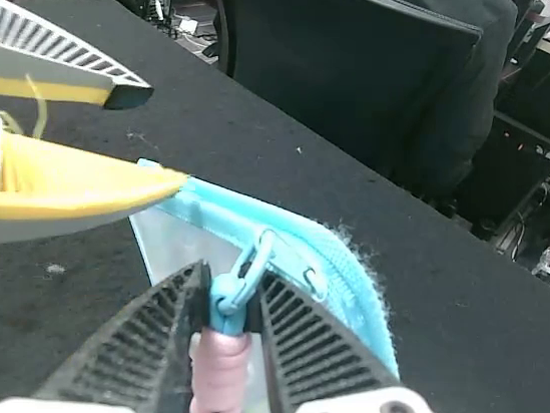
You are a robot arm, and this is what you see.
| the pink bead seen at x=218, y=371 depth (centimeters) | 12 |
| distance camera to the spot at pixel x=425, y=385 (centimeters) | 33 |
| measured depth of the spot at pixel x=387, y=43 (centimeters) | 55 |
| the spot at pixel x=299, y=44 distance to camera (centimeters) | 61 |
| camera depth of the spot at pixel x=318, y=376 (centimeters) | 9 |
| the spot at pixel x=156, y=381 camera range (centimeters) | 8 |
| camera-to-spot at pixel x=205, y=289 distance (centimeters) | 12 |
